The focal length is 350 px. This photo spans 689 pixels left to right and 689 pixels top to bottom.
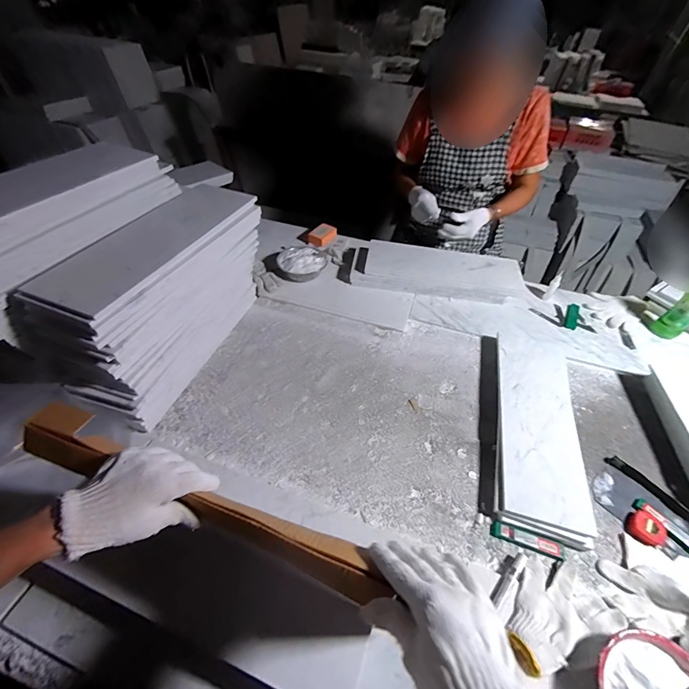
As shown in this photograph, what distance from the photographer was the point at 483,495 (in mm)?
651

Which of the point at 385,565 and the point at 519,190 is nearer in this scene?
the point at 385,565

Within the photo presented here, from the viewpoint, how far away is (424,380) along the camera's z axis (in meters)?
0.836

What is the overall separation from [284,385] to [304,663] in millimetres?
488

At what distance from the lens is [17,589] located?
518 mm

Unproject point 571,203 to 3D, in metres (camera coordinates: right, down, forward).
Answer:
(1.291, -0.803, 1.972)

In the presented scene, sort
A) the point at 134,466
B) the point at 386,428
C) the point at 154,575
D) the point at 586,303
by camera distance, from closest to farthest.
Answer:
the point at 134,466 → the point at 154,575 → the point at 386,428 → the point at 586,303

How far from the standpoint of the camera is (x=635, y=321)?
3.307ft

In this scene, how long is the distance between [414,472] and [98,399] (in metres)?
0.615

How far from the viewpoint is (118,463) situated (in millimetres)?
369

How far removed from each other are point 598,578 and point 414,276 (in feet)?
2.566

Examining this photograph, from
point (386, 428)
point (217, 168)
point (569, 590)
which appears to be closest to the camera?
point (569, 590)

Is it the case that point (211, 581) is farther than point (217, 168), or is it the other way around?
point (217, 168)

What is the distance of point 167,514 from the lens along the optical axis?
371 mm

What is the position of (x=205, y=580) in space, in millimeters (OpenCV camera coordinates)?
(-198, 337, 495)

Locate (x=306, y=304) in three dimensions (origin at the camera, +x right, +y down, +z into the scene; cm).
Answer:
(-11.1, -11.6, 101.3)

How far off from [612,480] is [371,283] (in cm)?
73.1

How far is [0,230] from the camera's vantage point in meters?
0.569

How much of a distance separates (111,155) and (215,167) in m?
0.671

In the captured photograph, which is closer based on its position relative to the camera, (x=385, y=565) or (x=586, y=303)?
(x=385, y=565)

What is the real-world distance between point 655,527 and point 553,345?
432 mm

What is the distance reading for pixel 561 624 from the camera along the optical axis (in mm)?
512

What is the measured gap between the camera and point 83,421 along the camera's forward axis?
440mm
